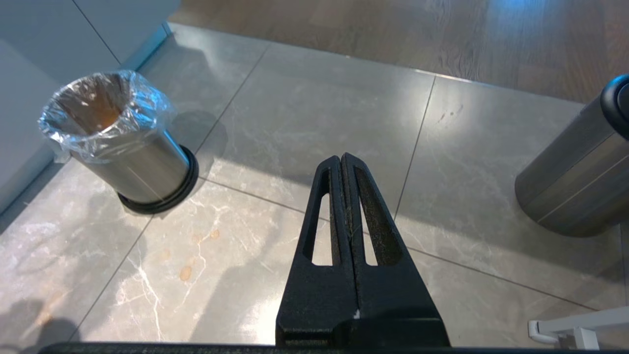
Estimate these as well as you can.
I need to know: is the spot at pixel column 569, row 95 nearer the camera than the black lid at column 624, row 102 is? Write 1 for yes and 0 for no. 0
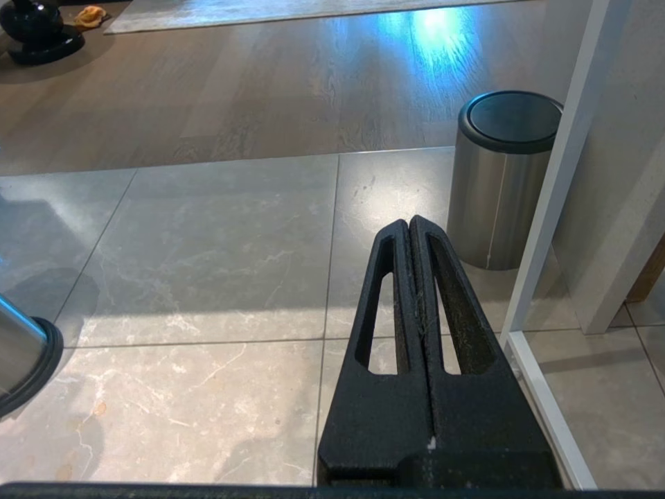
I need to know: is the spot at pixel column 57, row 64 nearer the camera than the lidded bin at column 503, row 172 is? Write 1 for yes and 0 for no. 0
